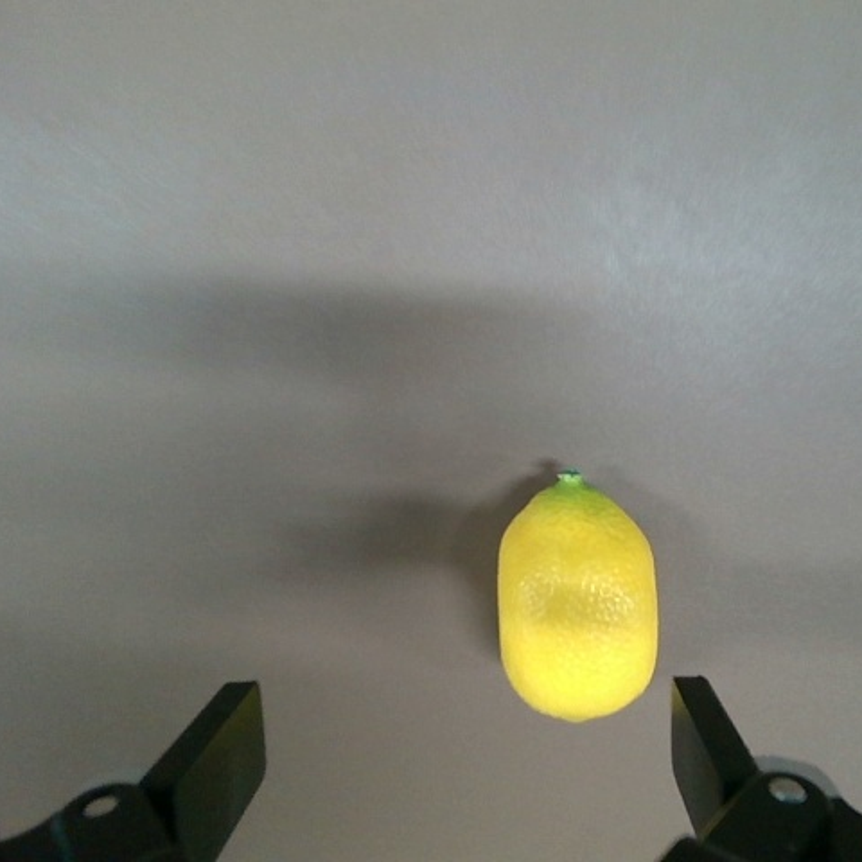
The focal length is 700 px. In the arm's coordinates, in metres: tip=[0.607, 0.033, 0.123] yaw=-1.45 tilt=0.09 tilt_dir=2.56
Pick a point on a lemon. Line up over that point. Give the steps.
Lemon: at (575, 561)
Where the gripper would land: (494, 561)
Gap right in the image ≈ 0.028 m
Gap up in the image ≈ 0.005 m
Image right, in the arm's axes = (cos(yaw), sin(yaw)) = (cos(-1.45), sin(-1.45)) = (0.121, -0.993)
Image up, in the arm's axes = (-sin(yaw), cos(yaw)) = (0.993, 0.121)
Move = gap right × image right + gap up × image up = 0.028 × (0.121, -0.993) + 0.005 × (0.993, 0.121) = (0.008, -0.027) m
New position = tip + move = (0.607, 0.033) + (0.008, -0.027) = (0.615, 0.006) m
Distance to move = √(0.008² + (-0.027)²) = 0.028 m
Lined up before moving (within 0.02 m)? 0.028 ≥ 0.02, so no
